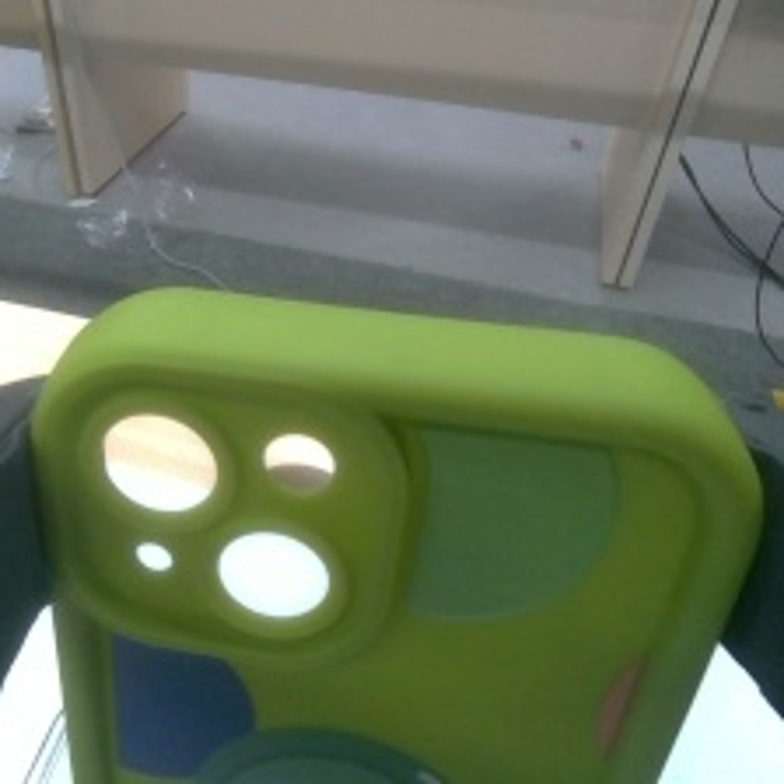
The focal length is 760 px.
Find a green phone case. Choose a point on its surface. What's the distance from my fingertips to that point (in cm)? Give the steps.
Where the fingertips would meet: pixel (346, 409), depth ≈ 11.2 cm
Green phone case: pixel (404, 572), depth ≈ 8.4 cm
Forward = object depth - fingertip depth = 8.4 - 11.2 = -2.8 cm
Right of the fingertips ≈ 0.4 cm
Down from the fingertips ≈ 1.6 cm
Distance = √(forward² + right² + down²) = √((-2.8)² + 0.4² + 1.6²) = 3.2 cm
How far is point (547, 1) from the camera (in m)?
1.27
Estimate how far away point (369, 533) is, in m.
0.08
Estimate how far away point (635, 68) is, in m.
1.30
